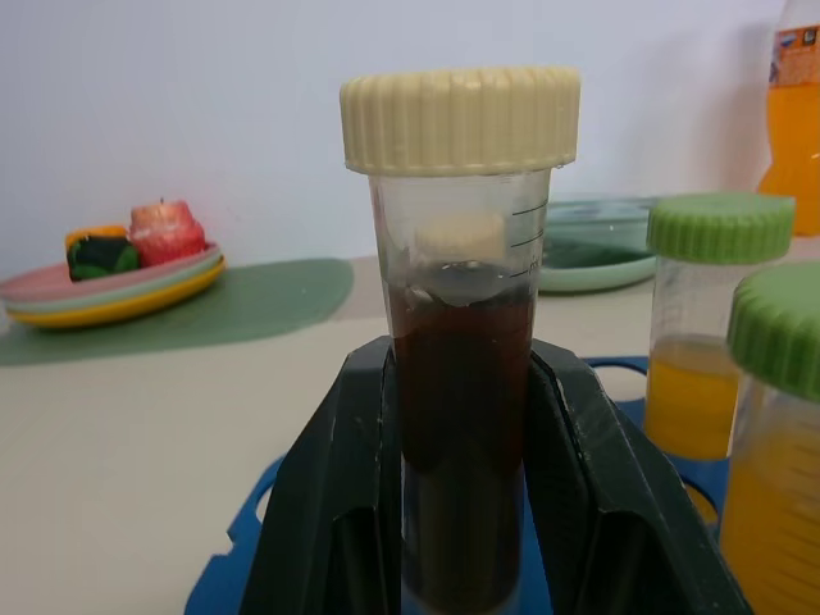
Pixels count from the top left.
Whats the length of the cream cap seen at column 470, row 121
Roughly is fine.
About 0.03m, I think.

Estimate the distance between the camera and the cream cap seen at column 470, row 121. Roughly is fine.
Depth: 0.06m.

